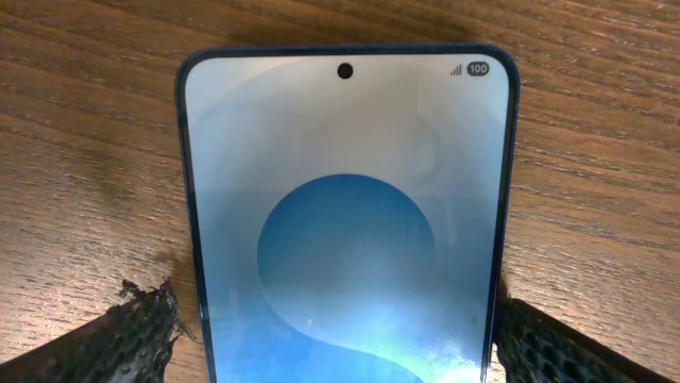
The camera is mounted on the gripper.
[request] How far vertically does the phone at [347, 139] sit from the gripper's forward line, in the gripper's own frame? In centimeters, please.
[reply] 4.9 up
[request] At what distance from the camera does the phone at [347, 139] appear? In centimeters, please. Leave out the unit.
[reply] 7.5
